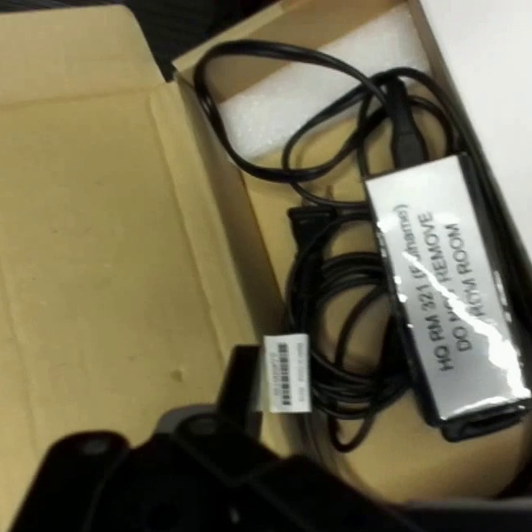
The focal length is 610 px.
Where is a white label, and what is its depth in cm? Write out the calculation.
Position in the image: (286, 347)
Edge pixels: (286, 335), (287, 412)
Span in pixels = sqrt((287 - 286)^2 + (412 - 335)^2) = 77 px
Real span: about 3.2 cm
Depth = focal length * real span / span in pixels = 610 * 3.2 / 77 = 25.4 cm
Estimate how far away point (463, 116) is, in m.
0.289
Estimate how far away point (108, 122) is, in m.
0.296
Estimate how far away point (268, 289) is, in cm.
30.5
